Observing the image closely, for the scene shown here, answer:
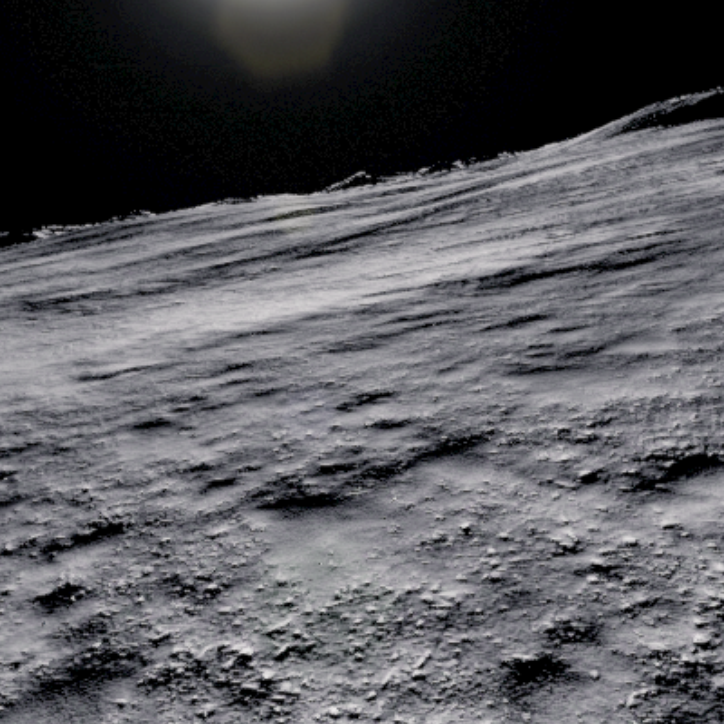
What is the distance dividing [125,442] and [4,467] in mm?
1901

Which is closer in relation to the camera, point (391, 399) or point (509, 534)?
point (509, 534)

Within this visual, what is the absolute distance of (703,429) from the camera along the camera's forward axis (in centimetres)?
617

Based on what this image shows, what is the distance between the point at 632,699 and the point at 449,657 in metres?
1.01

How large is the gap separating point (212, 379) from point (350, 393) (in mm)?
3507

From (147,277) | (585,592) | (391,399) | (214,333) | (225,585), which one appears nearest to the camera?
(585,592)

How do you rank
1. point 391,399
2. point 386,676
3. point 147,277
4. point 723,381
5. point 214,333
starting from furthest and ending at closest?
point 147,277, point 214,333, point 391,399, point 723,381, point 386,676

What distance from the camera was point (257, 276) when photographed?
86.0 ft

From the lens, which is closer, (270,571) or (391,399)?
(270,571)

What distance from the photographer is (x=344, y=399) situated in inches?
350

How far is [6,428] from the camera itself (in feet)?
34.4

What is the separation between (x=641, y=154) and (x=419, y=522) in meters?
37.4

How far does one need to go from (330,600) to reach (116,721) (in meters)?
1.64

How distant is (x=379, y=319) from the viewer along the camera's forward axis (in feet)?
44.9

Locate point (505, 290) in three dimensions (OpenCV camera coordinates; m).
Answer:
(3.37, -1.76, 14.16)

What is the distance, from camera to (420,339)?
1139 centimetres

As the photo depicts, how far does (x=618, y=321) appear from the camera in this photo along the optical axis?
1003 centimetres

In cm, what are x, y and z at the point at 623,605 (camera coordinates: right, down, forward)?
(167, 156, 418)

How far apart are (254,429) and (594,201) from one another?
1973 centimetres

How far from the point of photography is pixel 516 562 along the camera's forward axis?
4.74 m

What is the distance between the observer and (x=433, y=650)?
406cm

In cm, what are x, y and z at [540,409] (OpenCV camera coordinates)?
(210, 54, 732)

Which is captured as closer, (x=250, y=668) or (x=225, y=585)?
(x=250, y=668)
